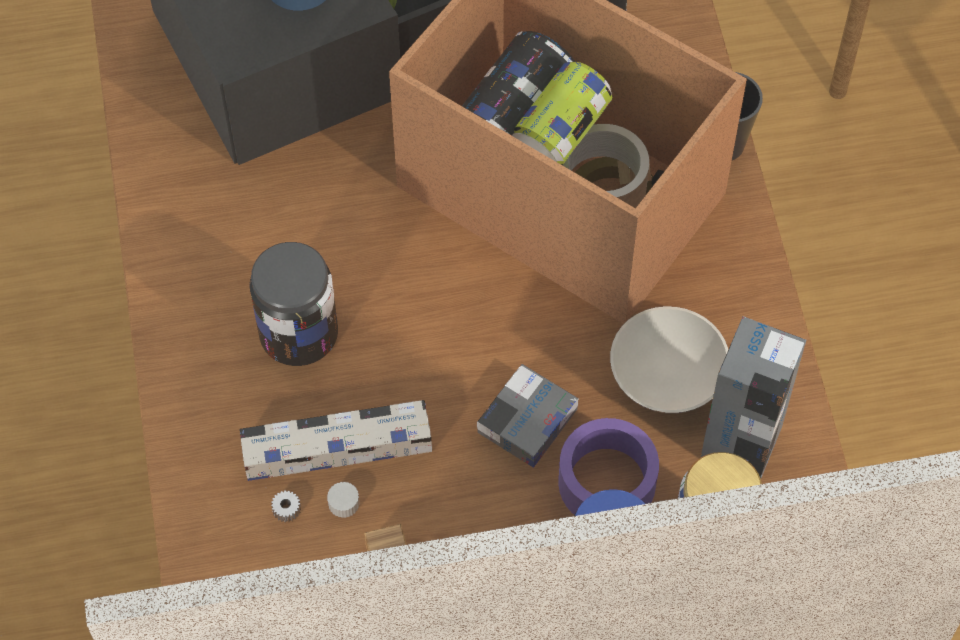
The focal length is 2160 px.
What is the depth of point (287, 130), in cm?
237.8
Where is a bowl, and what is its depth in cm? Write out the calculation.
Position in the image: (668, 359)
Endpoints: (650, 408), (682, 308)
Apparent span = sqrt((682 - 650)**2 + (408 - 308)**2) = 105 px
Physical span ~ 11.3 cm
Distance = focal length * physical span / apparent span = 2160 * 11.3 / 105 = 232.5 cm
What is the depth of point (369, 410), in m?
2.205
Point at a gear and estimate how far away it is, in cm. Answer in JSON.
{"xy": [283, 501], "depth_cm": 218.7}
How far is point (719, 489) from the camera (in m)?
2.055
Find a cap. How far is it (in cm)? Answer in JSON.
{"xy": [343, 499], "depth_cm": 217.9}
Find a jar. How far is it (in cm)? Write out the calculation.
Position in the image: (294, 304)
Endpoints: (254, 311), (333, 296)
Apparent span = sqrt((333 - 254)**2 + (311 - 296)**2) = 80 px
Physical span ~ 8.1 cm
Distance = focal length * physical span / apparent span = 2160 * 8.1 / 80 = 218.7 cm
